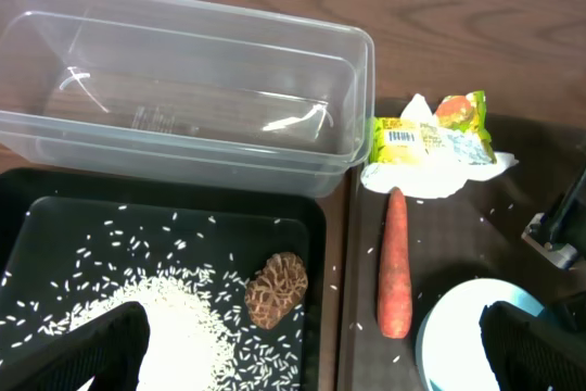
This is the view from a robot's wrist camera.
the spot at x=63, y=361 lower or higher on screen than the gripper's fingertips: Lower.
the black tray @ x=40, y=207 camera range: 31 cm.
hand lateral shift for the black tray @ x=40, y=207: 24 cm to the left.
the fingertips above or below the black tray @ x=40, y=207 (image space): Below.
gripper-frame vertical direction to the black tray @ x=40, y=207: Down.
